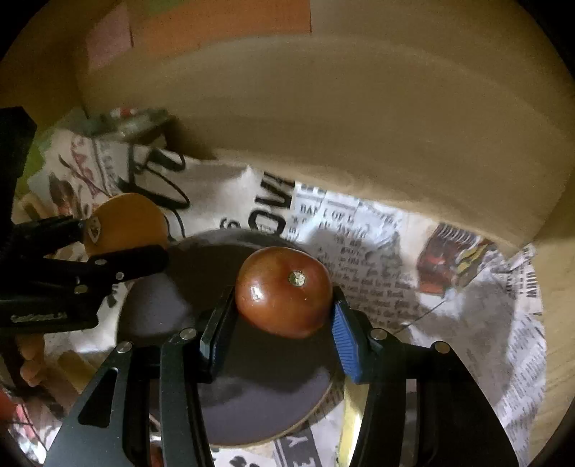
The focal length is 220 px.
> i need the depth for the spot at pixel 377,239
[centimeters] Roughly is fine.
approx. 23 centimeters
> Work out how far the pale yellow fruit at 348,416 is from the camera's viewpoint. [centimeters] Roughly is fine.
approx. 11 centimeters
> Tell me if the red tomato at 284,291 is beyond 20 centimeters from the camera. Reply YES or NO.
NO
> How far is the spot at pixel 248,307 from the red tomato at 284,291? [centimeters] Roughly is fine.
approx. 2 centimeters
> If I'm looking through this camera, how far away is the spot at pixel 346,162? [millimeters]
approx. 211 millimeters
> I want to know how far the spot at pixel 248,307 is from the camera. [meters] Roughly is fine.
approx. 0.10 meters
